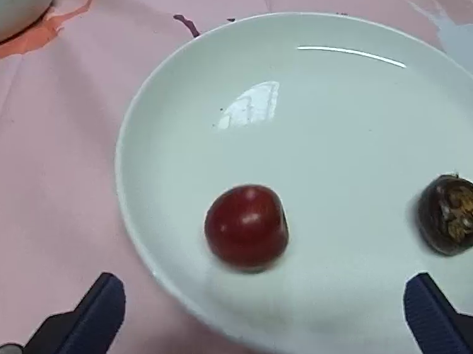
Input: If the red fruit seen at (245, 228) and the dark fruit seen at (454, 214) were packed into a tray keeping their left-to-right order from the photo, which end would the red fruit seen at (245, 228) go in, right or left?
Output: left
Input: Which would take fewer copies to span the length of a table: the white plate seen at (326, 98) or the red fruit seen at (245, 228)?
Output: the white plate
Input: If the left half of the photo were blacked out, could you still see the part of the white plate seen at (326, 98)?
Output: yes
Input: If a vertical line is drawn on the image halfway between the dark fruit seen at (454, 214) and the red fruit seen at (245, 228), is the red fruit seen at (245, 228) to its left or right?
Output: left
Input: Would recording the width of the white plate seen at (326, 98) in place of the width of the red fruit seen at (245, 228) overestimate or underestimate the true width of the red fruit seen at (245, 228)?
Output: overestimate
